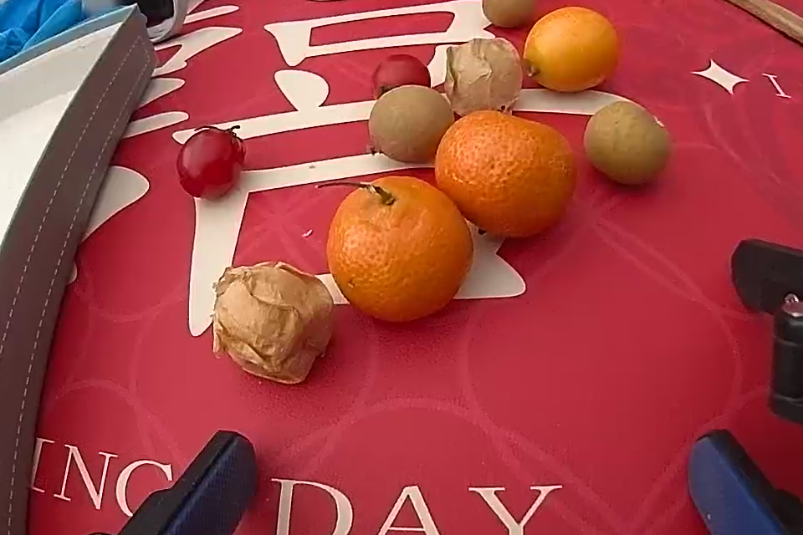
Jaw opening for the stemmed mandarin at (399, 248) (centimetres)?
approx. 3 centimetres
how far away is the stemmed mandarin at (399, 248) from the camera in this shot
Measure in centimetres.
approx. 11 centimetres
